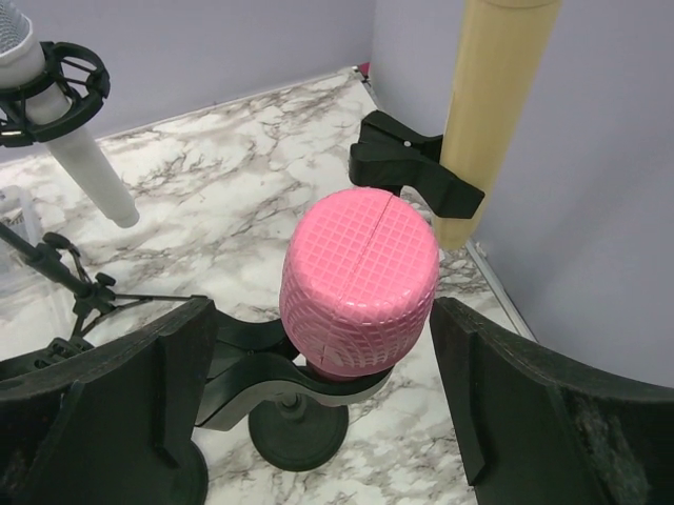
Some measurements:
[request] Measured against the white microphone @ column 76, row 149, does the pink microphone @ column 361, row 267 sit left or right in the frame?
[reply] right
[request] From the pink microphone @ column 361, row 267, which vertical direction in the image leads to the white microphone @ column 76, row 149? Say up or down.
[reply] up
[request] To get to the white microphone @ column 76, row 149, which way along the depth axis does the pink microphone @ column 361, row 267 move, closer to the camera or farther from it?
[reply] farther
